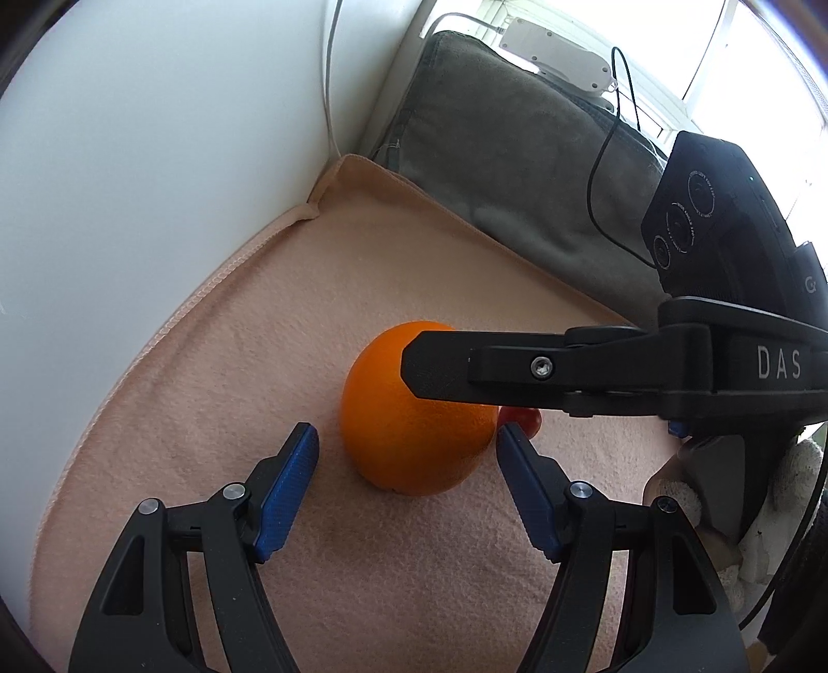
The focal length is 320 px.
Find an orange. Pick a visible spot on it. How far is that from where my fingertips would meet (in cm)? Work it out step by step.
Where the fingertips would meet: pixel (407, 427), depth ≈ 13.1 cm
Orange: pixel (408, 440), depth ≈ 9.6 cm
Forward = object depth - fingertip depth = 9.6 - 13.1 = -3.5 cm
Right of the fingertips ≈ 0.0 cm
Down from the fingertips ≈ -0.5 cm
Straight-line distance = sqrt(forward^2 + right^2 + down^2) = sqrt((-3.5)^2 + 0.0^2 + (-0.5)^2) = 3.5 cm
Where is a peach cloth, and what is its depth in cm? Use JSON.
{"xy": [232, 388], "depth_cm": 12.3}
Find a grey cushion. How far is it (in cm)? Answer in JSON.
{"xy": [518, 155], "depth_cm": 25.3}
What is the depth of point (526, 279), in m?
0.30
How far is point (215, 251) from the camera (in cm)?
14.0
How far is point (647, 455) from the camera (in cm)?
20.8
